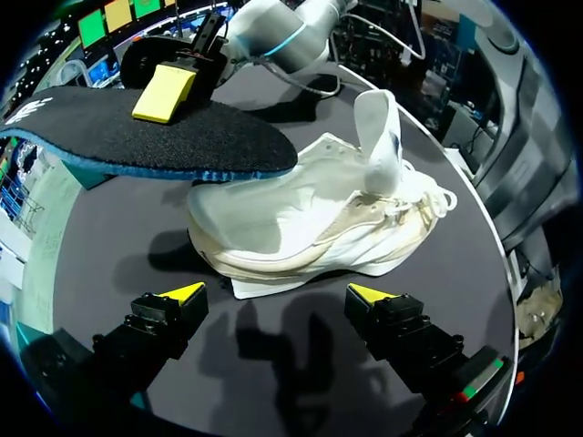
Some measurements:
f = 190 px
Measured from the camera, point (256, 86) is 0.49m away.
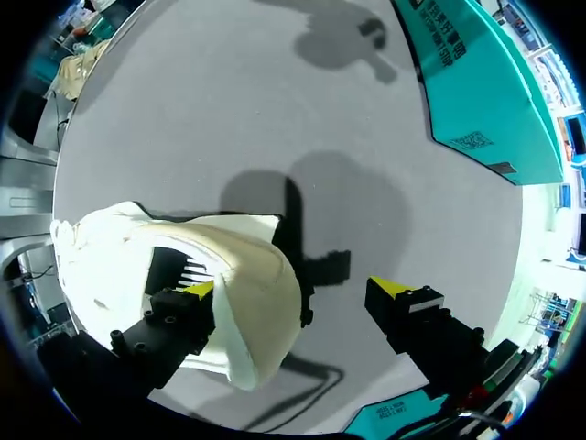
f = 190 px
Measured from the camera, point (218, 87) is 0.16m away.
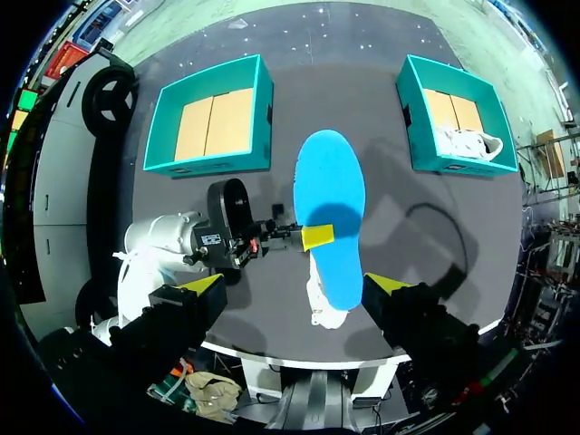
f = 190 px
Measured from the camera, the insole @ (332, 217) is 0.23m away.
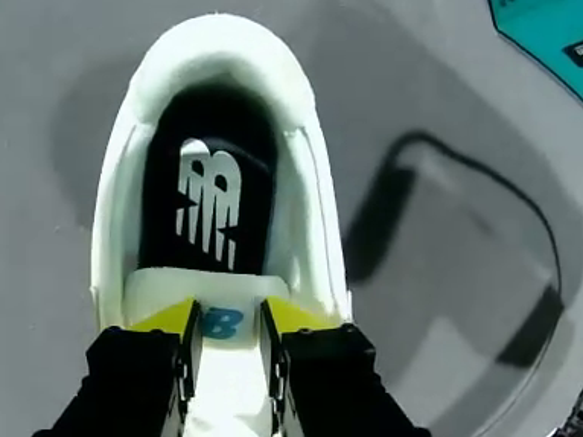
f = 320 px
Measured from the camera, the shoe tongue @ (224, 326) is 0.12m away.
